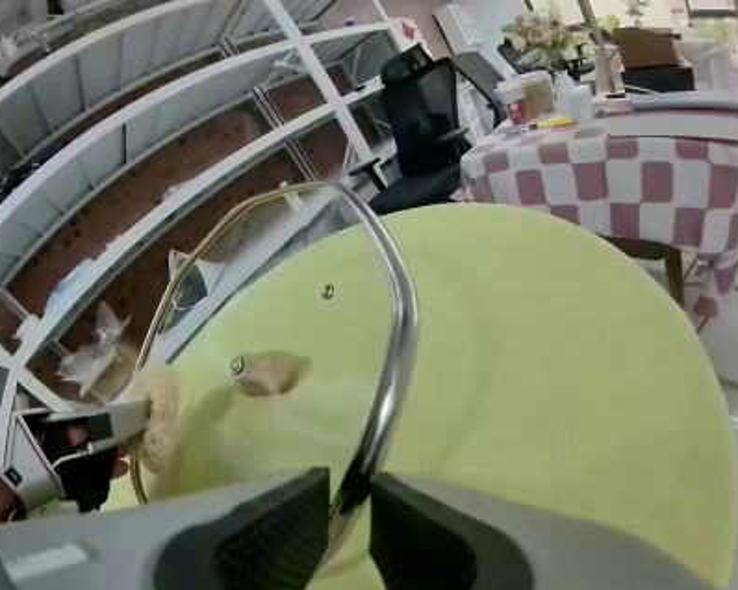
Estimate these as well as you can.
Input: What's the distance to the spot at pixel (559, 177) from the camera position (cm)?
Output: 54
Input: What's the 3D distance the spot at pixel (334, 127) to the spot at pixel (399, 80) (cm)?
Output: 92
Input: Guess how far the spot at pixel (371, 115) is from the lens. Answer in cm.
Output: 252
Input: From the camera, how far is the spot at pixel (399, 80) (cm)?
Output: 149
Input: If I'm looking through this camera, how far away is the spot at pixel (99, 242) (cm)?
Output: 117
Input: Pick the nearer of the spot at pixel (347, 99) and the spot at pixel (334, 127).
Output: spot at pixel (347, 99)
